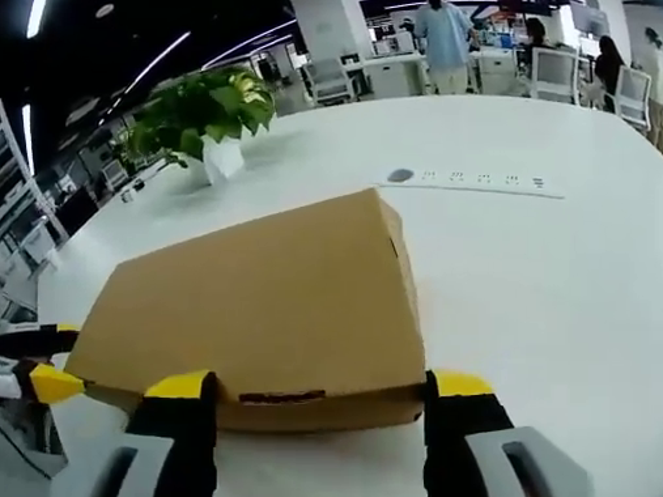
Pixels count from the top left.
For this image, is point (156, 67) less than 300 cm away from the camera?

No

